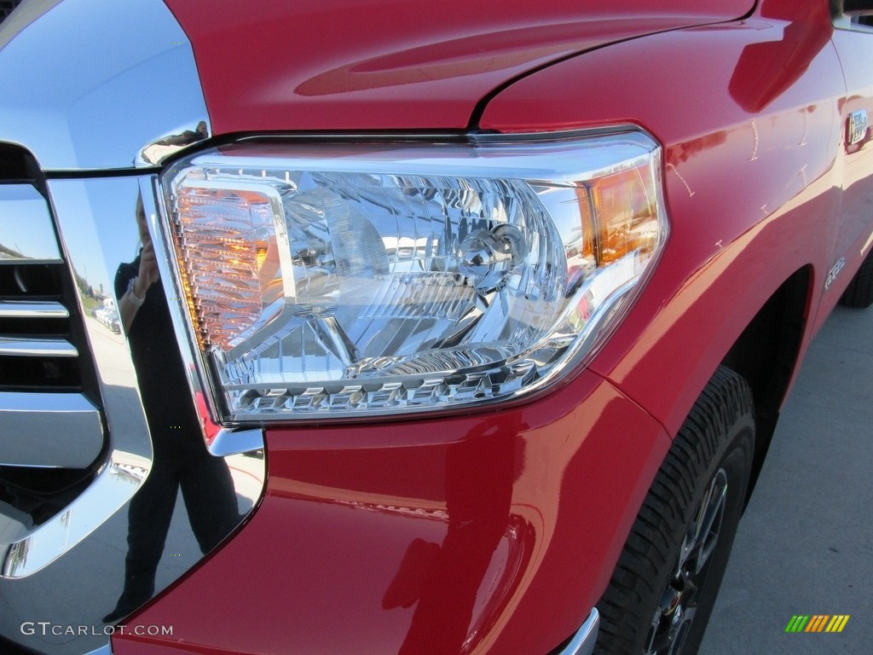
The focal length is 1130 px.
(1) Quick one: depth of the headlight housing at (405, 266)?
Solution: 105 cm
